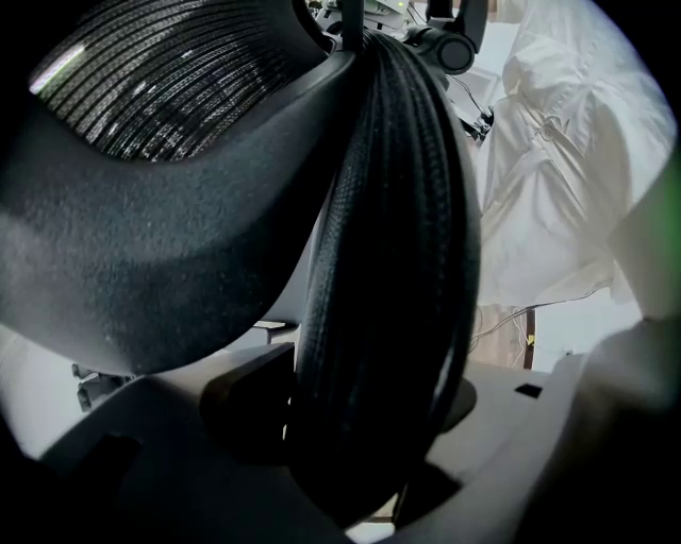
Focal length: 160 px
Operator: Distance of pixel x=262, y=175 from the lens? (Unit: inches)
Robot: About 3.7in from the camera.
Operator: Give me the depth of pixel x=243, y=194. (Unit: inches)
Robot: It's about 3.5in away.
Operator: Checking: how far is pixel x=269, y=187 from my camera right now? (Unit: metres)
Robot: Its depth is about 0.097m.
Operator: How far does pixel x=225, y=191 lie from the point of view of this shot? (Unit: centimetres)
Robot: I'd say 8.3cm.
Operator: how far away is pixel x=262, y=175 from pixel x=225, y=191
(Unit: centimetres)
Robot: Roughly 2.7cm in a straight line.
